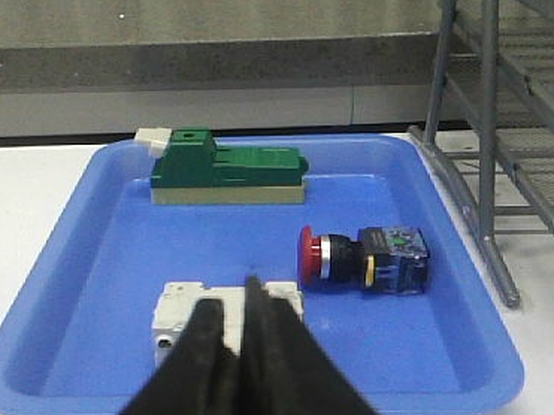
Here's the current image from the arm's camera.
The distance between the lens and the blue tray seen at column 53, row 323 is 412 mm.
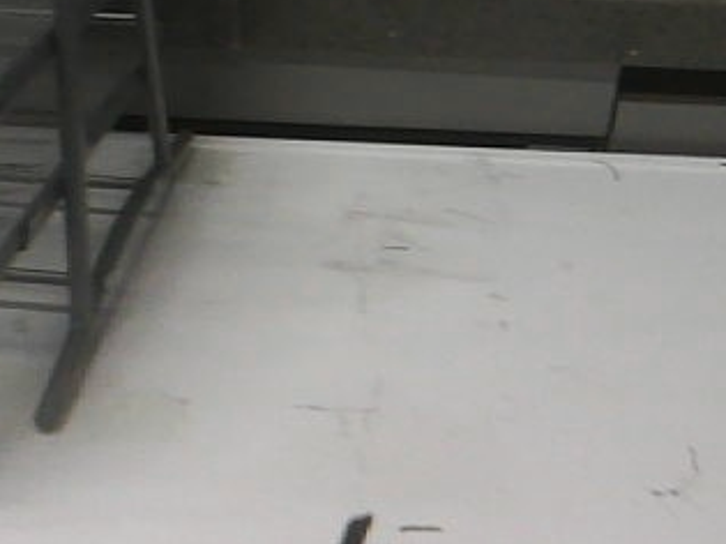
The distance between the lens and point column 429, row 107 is 693 mm.
